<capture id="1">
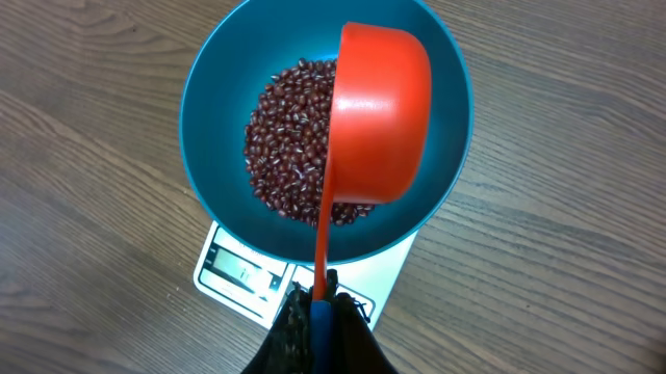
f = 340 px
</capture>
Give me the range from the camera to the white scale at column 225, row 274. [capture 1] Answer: ~11.1 inches
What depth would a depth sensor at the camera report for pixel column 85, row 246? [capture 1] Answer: ~12.7 inches
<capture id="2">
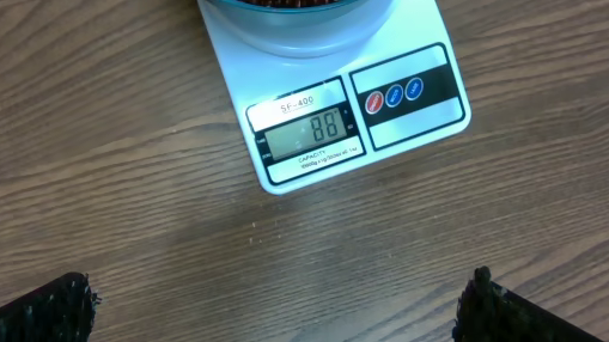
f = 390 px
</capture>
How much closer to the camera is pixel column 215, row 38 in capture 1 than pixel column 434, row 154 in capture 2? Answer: 3.2 inches
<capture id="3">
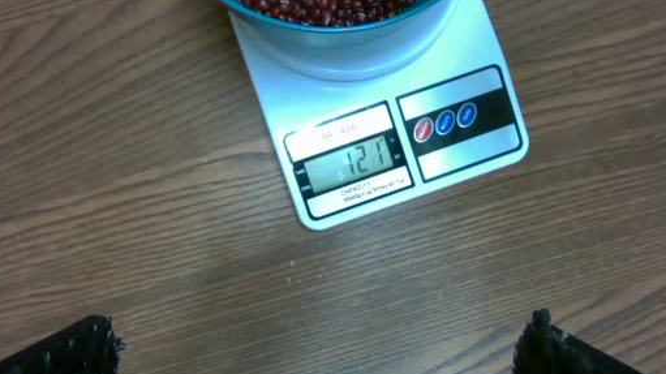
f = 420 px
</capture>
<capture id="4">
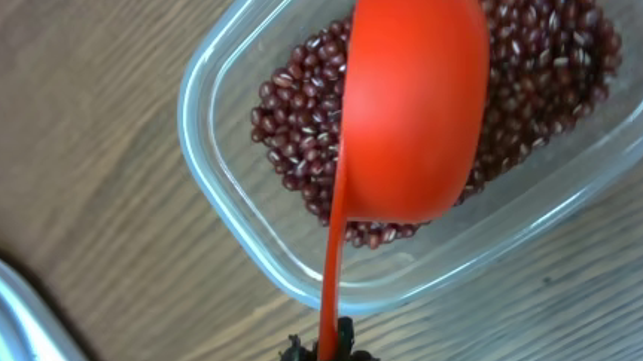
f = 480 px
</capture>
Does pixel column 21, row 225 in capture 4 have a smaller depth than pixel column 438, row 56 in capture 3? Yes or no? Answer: No
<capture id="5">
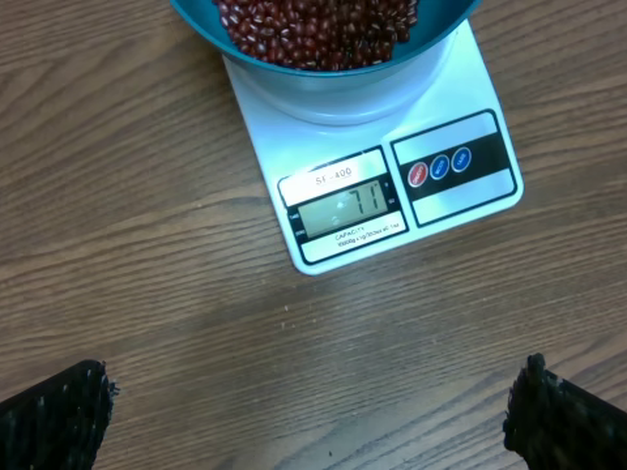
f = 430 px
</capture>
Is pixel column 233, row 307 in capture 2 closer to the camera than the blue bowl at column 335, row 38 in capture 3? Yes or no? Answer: No
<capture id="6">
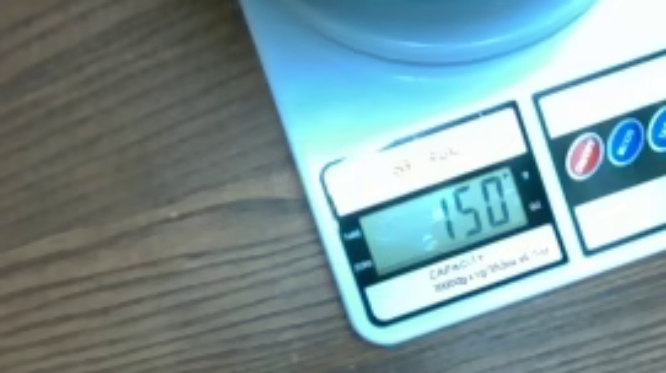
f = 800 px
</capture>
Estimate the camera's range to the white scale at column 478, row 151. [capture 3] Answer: ~10.5 inches
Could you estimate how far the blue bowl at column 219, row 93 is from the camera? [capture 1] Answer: ~8.8 inches
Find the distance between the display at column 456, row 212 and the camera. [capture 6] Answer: ~10.2 inches
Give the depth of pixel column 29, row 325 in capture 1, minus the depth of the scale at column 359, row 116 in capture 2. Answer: 2.5 inches
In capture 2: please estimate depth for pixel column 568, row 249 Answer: ~11.3 inches
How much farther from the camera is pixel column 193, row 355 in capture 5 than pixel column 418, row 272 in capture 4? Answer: 4.3 inches
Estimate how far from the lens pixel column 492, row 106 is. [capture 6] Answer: ~10.2 inches
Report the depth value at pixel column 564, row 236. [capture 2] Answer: ~11.3 inches
